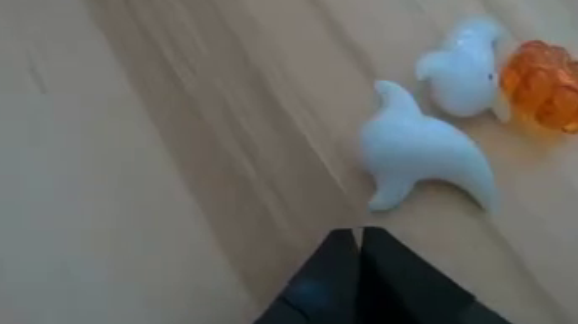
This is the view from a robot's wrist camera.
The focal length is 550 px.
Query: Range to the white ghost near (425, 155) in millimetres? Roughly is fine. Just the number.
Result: 115
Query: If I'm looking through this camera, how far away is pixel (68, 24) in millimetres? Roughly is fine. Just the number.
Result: 134
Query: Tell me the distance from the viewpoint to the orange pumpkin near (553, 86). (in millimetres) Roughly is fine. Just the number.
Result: 119
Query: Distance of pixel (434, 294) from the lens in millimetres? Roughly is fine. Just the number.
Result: 75
